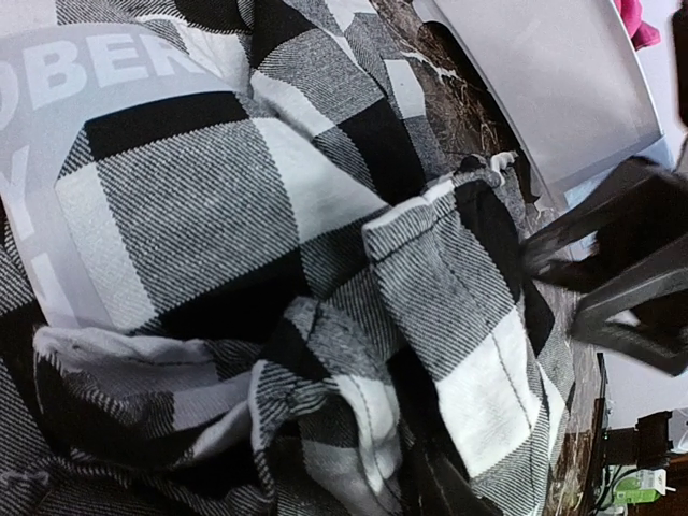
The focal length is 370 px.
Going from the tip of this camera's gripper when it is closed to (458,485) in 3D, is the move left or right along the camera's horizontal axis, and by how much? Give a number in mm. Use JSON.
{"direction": "right", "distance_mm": 24}

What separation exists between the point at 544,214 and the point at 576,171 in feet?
0.338

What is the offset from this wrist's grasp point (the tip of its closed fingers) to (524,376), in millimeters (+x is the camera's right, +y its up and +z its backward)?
(53, 20, -2)

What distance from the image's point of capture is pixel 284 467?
7.2cm

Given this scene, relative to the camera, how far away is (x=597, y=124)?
275 mm

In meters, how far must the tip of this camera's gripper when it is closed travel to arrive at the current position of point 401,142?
0.112

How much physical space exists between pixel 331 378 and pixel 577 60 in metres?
0.346

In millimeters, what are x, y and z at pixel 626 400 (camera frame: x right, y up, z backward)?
(650, -314, -601)

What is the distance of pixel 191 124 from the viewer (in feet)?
0.232

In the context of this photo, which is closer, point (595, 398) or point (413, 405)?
point (413, 405)

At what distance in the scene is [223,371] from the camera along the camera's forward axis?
72mm

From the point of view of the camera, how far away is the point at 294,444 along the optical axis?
0.074 metres

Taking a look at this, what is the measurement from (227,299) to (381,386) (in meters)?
0.038

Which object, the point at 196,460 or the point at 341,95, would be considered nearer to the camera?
the point at 196,460

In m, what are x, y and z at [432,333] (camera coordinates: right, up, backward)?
(0.022, -0.017, -0.082)

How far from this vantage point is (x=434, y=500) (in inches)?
2.55

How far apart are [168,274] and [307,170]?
4.1cm

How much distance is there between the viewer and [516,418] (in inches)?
3.61

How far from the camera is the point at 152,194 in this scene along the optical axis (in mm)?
64

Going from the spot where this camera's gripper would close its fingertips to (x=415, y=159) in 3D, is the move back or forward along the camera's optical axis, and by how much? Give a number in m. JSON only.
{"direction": "forward", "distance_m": 0.054}

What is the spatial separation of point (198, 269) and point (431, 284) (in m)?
0.053

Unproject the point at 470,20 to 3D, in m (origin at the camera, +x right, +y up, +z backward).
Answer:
(0.126, 0.222, -0.278)

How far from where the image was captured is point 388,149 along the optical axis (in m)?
0.130

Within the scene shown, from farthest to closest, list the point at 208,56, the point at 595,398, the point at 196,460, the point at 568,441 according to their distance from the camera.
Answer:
the point at 595,398, the point at 568,441, the point at 208,56, the point at 196,460

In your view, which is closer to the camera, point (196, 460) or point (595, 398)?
point (196, 460)

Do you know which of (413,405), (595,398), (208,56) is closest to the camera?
(413,405)

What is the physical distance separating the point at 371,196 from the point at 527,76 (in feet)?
0.979
